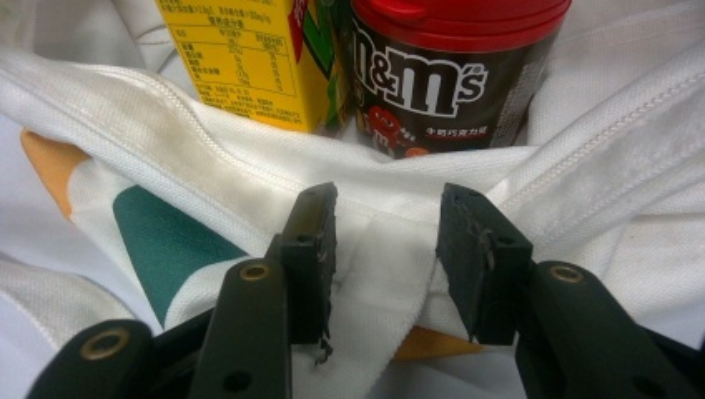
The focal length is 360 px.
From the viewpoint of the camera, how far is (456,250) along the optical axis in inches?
3.26

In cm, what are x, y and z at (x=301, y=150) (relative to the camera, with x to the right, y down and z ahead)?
(-1.7, -1.6, 12.0)

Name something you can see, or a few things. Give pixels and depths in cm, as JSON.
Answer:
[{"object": "red-lidded candy jar", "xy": [439, 67], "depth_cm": 9.8}, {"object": "white cloth bag", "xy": [582, 150], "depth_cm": 9.9}, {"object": "yellow juice box", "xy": [250, 54], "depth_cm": 10.4}]

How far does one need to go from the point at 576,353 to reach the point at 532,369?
0.046ft

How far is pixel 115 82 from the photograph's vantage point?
0.367ft

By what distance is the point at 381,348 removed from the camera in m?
0.080

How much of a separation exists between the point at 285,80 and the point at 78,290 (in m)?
0.090

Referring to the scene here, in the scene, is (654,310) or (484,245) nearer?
(484,245)

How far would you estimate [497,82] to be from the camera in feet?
0.337

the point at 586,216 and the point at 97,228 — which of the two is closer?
the point at 586,216

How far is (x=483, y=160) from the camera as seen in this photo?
0.114 metres

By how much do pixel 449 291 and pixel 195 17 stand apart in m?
0.100

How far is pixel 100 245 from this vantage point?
126 millimetres

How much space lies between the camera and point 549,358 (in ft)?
0.183

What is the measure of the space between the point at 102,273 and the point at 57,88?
0.061 metres

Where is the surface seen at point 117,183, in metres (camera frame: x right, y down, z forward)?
(-0.084, -0.006, 0.129)

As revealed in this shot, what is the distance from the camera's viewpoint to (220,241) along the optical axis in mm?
99

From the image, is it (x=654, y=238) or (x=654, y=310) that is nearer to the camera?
(x=654, y=310)
